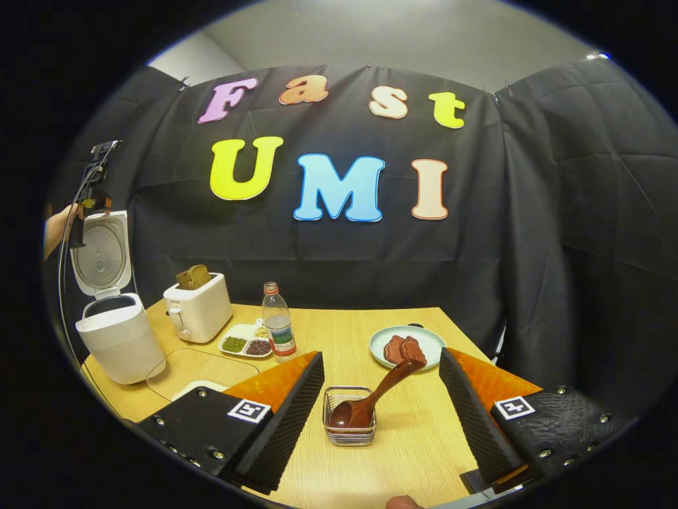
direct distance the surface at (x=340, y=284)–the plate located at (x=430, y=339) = 47.0cm.
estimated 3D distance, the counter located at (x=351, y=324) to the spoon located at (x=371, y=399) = 42.6cm.
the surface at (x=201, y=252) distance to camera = 89.7cm.
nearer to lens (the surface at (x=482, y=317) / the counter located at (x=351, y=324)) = The counter located at (x=351, y=324).
